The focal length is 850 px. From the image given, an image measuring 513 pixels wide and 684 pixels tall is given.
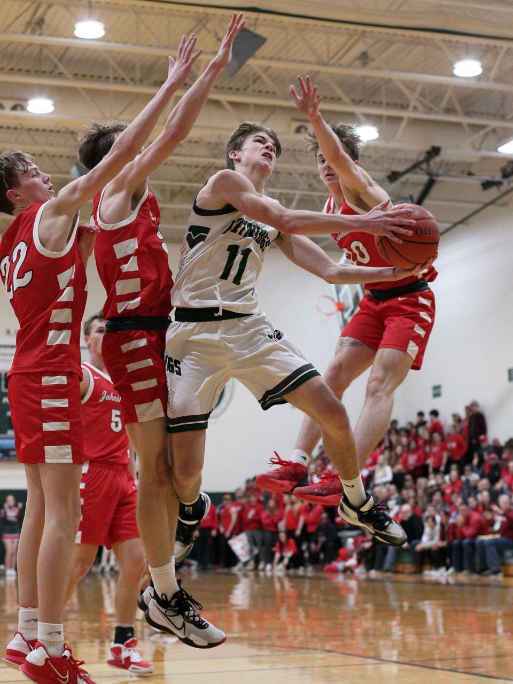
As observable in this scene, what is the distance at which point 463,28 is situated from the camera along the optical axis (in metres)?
13.1

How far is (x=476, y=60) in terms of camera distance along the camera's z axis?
14297 millimetres

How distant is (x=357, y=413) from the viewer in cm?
2377

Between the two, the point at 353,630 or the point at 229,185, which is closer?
the point at 229,185

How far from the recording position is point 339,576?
52.8 feet

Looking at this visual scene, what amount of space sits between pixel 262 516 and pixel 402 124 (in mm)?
9269

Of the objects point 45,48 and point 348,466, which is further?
point 45,48

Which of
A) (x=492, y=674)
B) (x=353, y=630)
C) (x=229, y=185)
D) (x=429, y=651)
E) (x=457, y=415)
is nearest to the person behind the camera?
(x=229, y=185)

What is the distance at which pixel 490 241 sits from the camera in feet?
67.8

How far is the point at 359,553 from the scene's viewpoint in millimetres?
17516

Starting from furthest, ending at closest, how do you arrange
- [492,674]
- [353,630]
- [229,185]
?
[353,630]
[492,674]
[229,185]

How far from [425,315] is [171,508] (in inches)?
81.2

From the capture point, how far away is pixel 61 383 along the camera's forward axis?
4.16 metres

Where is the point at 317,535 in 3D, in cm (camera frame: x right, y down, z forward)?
(132, 416, 1836)

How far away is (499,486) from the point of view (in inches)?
617

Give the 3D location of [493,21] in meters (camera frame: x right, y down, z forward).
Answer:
(3.83, -5.18, 13.77)

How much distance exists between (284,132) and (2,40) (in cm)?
553

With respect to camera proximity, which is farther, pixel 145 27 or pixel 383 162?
pixel 383 162

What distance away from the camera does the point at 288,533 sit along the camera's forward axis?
62.3 ft

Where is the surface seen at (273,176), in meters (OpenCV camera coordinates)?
(0.43, -4.11, 21.22)

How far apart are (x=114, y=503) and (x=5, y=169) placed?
2.85 m

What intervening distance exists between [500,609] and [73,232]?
6.89 m

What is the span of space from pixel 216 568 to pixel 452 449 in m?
6.55
